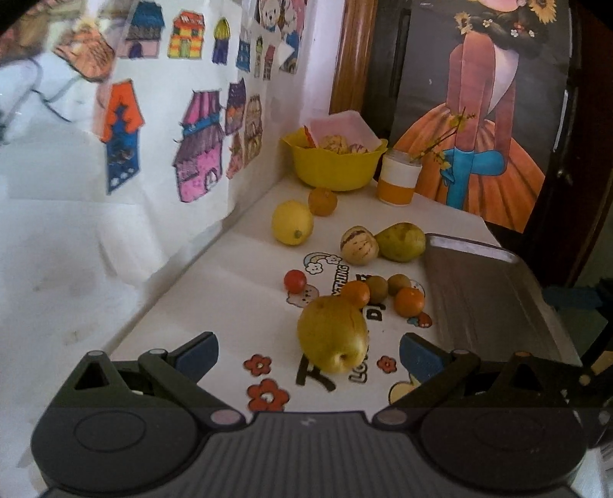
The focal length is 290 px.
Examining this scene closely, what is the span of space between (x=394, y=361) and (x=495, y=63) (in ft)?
3.07

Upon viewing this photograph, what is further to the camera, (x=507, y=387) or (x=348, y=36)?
(x=348, y=36)

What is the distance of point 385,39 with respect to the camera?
0.63m

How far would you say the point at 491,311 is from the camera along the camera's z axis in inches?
11.90

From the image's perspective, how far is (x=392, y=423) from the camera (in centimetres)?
5.5

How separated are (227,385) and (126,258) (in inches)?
4.80

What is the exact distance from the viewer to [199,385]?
0.18m

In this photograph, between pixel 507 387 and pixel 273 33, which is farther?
pixel 273 33

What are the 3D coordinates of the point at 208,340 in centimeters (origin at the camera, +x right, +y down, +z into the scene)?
(-4.3, 3.2, 11.5)

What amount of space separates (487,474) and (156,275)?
0.912 ft

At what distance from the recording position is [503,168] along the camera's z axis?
2.432ft

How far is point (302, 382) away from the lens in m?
0.20

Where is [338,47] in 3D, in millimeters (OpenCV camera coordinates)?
(70, -506, 514)

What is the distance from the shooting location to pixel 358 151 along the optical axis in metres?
0.49

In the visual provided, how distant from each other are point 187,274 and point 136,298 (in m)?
0.07

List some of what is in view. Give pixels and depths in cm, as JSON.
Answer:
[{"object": "lemon", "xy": [292, 222], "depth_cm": 33.8}, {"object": "worktop", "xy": [215, 291], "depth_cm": 27.1}, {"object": "big yellow pear", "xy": [332, 334], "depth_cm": 19.0}, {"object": "red tomato", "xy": [294, 280], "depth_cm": 28.1}, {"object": "green pear", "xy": [400, 242], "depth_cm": 34.5}, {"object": "small cup", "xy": [397, 177], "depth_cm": 51.5}]

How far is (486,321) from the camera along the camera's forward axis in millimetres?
286

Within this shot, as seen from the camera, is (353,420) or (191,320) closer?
(353,420)
